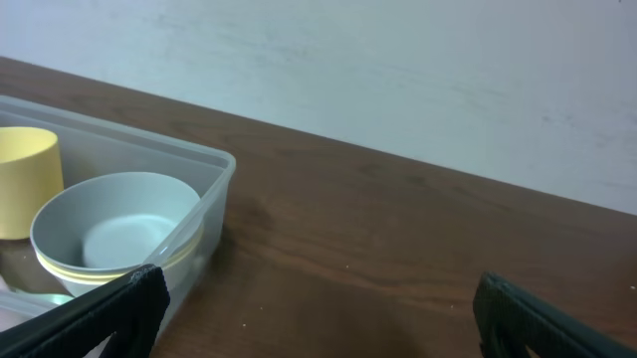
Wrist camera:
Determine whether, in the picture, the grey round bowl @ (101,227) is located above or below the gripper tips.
Above.

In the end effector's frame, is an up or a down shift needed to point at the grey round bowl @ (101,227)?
Down.

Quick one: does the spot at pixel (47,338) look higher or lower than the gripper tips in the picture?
Lower.

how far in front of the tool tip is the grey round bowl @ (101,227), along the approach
17.5 cm.

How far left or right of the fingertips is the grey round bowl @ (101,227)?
Left: 19.8 cm.

